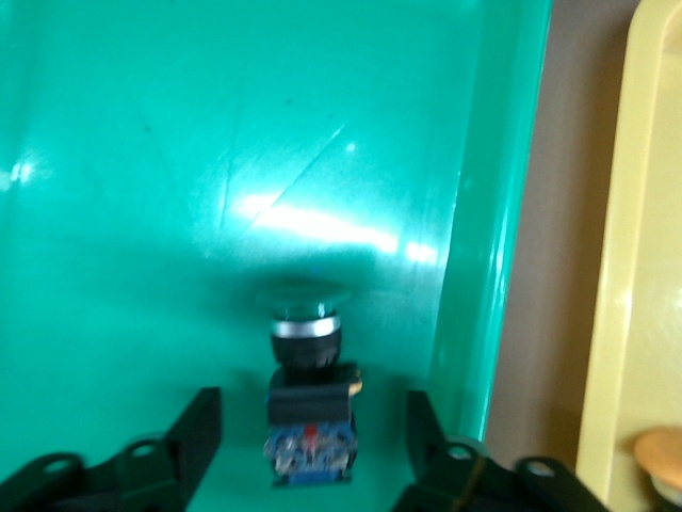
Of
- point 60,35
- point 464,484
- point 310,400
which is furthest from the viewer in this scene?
point 60,35

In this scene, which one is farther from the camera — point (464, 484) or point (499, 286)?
point (499, 286)

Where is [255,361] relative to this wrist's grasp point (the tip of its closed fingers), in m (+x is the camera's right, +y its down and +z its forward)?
(-0.030, -0.012, 0.029)

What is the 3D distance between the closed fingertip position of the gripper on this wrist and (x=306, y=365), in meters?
0.017

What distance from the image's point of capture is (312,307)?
16.9 cm

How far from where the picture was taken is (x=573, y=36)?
19.5cm

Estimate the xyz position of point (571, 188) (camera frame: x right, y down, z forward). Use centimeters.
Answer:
(10.9, -3.3, 19.5)

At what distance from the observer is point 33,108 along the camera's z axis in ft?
0.612

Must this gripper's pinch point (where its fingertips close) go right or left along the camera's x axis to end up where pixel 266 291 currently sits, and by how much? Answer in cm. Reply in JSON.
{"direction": "left", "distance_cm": 2.5}

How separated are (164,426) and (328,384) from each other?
0.087m

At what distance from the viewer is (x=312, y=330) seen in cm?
16.3

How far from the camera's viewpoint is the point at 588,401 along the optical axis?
0.561 ft

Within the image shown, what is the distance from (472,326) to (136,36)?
200 mm

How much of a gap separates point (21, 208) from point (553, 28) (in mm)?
263

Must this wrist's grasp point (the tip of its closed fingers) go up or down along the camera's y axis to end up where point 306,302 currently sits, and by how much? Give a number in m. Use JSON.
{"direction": "up", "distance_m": 0.041}

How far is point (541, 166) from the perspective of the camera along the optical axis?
0.195 meters

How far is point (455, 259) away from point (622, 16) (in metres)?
0.143

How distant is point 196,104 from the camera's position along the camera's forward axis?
0.189 m

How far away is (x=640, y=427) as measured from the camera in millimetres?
197

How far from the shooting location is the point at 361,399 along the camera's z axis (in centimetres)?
19.4

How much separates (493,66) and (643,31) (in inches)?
2.43

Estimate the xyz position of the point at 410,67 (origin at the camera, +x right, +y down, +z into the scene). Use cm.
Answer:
(3.1, -8.9, 19.2)

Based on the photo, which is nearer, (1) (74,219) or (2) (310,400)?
(2) (310,400)

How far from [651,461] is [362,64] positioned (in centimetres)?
22.2

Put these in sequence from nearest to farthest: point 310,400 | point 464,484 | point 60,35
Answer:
1. point 464,484
2. point 310,400
3. point 60,35

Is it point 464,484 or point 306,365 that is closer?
point 464,484

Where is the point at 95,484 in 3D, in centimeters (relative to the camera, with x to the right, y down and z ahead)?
(-6.4, 5.8, 10.5)
